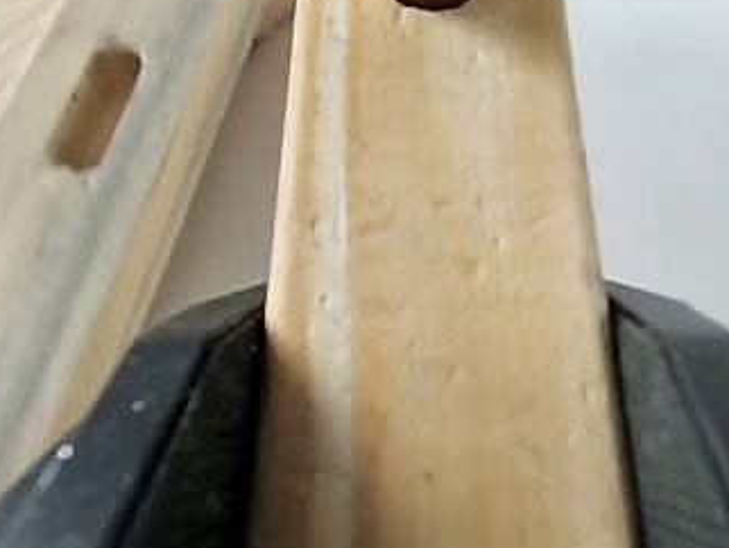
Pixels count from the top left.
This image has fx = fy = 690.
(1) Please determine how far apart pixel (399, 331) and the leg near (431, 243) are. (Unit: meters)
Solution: The distance separating pixel (399, 331) and the leg near (431, 243) is roughly 0.012 m.
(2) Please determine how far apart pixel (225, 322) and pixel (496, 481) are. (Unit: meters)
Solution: The distance separating pixel (225, 322) and pixel (496, 481) is roughly 0.035 m.
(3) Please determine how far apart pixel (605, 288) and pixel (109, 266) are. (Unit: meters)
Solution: The distance separating pixel (605, 288) and pixel (109, 266) is roughly 0.083 m.
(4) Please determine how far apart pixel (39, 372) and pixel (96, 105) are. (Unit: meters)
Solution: The distance separating pixel (39, 372) and pixel (96, 105) is roughly 0.054 m.
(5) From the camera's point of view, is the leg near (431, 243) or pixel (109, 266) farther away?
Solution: Of pixel (109, 266) and the leg near (431, 243), the camera is farther from pixel (109, 266).
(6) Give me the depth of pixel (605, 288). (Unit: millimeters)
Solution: Pixel (605, 288) has a depth from the camera of 82 mm.
